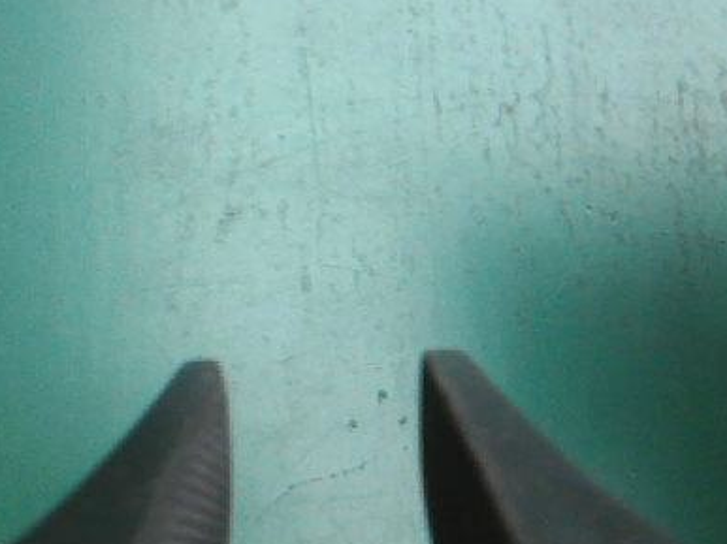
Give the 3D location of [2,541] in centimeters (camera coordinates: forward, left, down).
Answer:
(28.0, 10.6, 7.9)

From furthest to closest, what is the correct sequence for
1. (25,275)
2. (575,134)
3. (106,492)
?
(575,134)
(25,275)
(106,492)

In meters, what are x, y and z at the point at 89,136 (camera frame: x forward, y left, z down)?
(0.303, 0.091, -0.045)

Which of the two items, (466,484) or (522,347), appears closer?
(466,484)

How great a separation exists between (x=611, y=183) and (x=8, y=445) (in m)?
0.23

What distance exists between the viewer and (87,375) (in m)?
0.29

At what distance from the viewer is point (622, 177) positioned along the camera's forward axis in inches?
13.82

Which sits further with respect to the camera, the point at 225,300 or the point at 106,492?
the point at 225,300

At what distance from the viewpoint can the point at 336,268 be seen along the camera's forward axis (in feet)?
1.04

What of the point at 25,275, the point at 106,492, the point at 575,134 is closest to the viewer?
the point at 106,492

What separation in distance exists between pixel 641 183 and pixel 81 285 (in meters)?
0.20

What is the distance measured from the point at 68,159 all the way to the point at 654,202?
0.21 metres

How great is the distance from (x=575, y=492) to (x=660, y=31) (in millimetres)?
317

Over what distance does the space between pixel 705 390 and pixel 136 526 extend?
299 mm

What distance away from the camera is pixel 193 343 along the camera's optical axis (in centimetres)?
30.2

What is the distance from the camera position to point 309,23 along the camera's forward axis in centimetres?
33.0

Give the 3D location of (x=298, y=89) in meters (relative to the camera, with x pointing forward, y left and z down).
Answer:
(0.325, 0.023, -0.065)

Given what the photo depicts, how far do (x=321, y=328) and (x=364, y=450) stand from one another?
0.04 m

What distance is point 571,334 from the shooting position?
336mm

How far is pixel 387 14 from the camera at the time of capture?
338 millimetres

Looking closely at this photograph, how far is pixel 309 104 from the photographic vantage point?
325 millimetres

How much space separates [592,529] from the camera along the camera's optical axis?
80 millimetres
